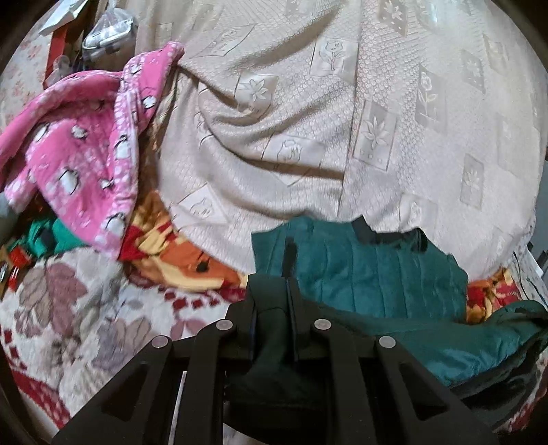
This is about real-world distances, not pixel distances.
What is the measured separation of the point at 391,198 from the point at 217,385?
430 millimetres

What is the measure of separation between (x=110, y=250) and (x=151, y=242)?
0.277 ft

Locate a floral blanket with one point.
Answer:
(68, 325)

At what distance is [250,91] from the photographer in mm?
350

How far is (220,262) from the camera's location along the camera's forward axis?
14.25 inches

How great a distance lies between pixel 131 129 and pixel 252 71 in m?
0.280

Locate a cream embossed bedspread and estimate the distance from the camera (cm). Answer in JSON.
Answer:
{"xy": [325, 120], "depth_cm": 37.9}

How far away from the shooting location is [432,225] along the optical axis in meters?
0.383

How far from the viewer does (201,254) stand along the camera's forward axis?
35.9cm

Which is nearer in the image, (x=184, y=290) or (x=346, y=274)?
(x=346, y=274)

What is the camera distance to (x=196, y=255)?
13.99 inches

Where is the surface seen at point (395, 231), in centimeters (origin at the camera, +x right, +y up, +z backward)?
(24.8, -0.5, -38.1)

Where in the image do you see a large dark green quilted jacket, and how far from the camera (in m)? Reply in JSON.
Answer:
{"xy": [370, 274], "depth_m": 0.296}

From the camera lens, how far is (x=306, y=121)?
1.268 feet

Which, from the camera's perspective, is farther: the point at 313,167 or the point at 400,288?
the point at 313,167

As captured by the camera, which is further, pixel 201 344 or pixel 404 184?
pixel 404 184

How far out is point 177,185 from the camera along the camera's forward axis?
1.453ft

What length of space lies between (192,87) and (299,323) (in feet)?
1.760

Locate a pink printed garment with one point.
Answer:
[78,161]

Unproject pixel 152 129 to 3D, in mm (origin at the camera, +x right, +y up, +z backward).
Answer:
(-292, 240, -405)

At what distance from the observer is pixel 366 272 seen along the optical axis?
0.973 feet
